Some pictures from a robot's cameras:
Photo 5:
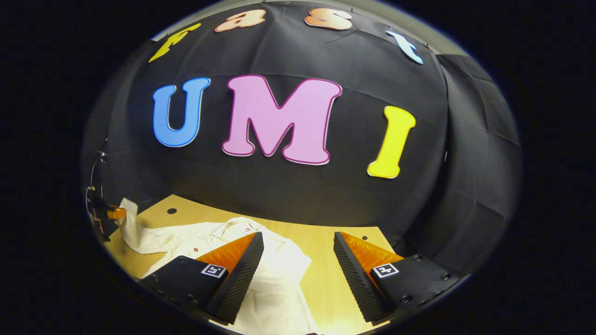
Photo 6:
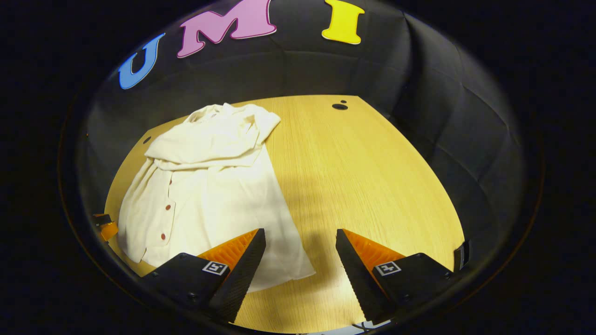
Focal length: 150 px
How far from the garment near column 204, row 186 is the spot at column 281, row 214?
15.3 centimetres
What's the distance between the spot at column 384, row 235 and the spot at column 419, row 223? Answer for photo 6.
8.4 centimetres
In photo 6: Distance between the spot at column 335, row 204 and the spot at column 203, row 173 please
25.2 centimetres
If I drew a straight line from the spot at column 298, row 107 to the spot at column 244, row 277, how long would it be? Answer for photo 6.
51.6 centimetres
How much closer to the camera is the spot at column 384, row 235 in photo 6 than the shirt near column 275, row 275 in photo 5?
14.6 centimetres
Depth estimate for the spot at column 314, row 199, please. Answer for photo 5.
56.8 centimetres
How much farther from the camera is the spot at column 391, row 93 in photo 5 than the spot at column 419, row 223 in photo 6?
21.9 centimetres
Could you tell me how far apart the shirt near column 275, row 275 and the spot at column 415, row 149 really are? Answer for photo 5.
74.2 centimetres
